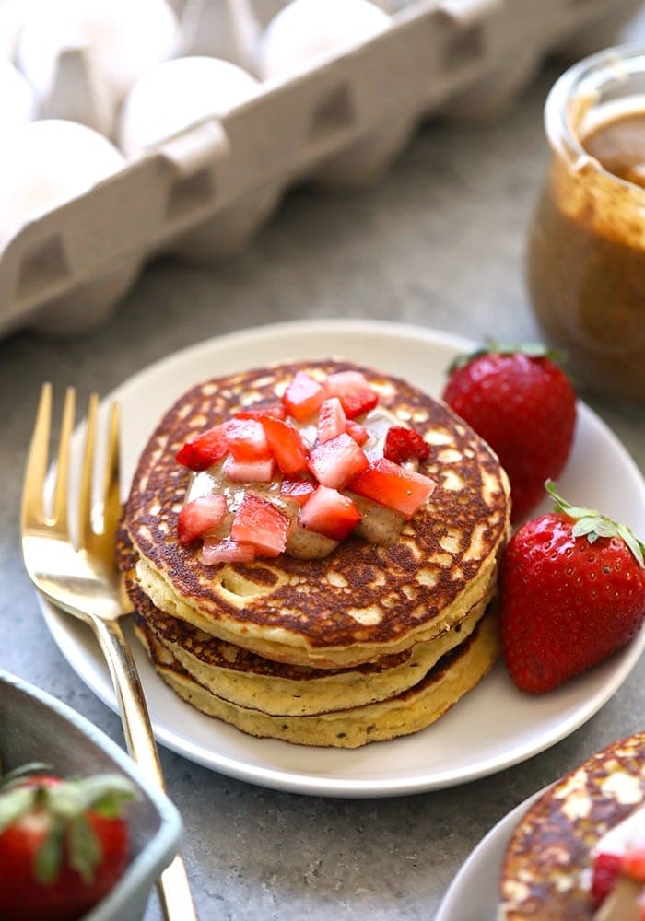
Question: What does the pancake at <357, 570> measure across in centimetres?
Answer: 8.9cm.

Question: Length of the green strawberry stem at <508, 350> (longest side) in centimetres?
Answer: 3.1cm.

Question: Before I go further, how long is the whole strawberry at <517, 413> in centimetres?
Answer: 4.3cm.

